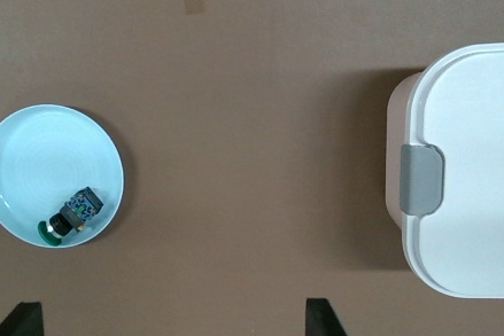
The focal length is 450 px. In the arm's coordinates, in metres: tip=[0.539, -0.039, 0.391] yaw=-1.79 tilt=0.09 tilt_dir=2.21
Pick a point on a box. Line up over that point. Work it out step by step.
Box: pixel (485, 171)
Spot straight below the gripper: (215, 142)
Offset right in the image ~ 0.246 m
Offset up in the image ~ -0.006 m
Image right, in the arm's axes = (cos(yaw), sin(yaw)) = (cos(-1.79), sin(-1.79)) = (-0.217, -0.976)
Image up, in the arm's axes = (-sin(yaw), cos(yaw)) = (0.976, -0.217)
Move = offset right * image right + offset up * image up = 0.246 * (-0.217, -0.976) + (-0.006) * (0.976, -0.217) = (-0.059, -0.239) m
Target = tip + move = (0.539, -0.039) + (-0.059, -0.239) = (0.480, -0.278) m
Length of the move = sqrt((-0.059)**2 + (-0.239)**2) = 0.246 m
Lined up to begin with (within 0.02 m)? 0.246 >= 0.02, so no
